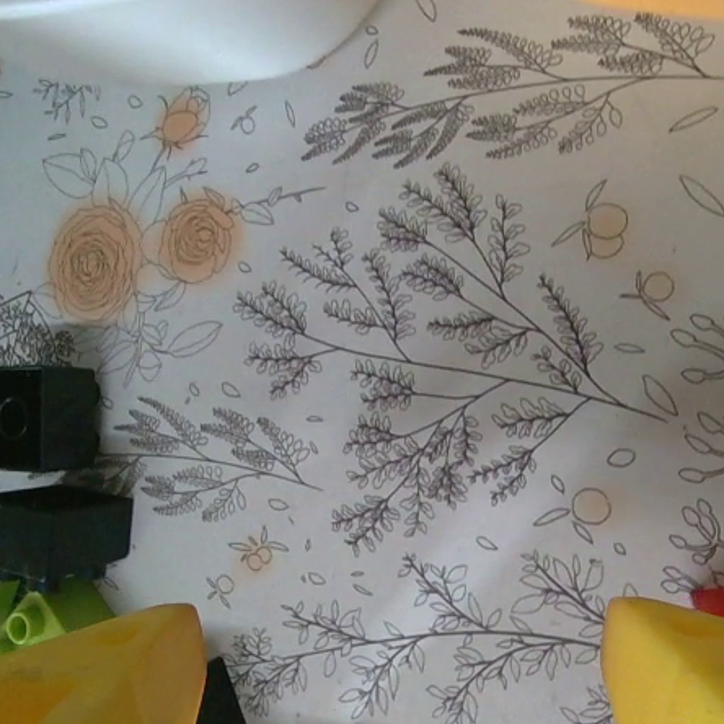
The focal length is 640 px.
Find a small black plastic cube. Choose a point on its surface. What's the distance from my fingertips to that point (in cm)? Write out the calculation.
Where the fingertips would meet: at (404, 633), depth ≈ 9.3 cm
Small black plastic cube: at (30, 411), depth ≈ 18.9 cm
Ahead = object depth − fingertip depth = 18.9 − 9.3 = 9.6 cm
Right of the fingertips ≈ -11.1 cm
Down from the fingertips ≈ -2.9 cm
Total distance = √(ahead² + right² + down²) = √(9.6² + (-11.1)² + (-2.9)²) = 15.0 cm
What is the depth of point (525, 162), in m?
0.162
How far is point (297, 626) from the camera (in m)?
0.181
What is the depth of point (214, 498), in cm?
19.2
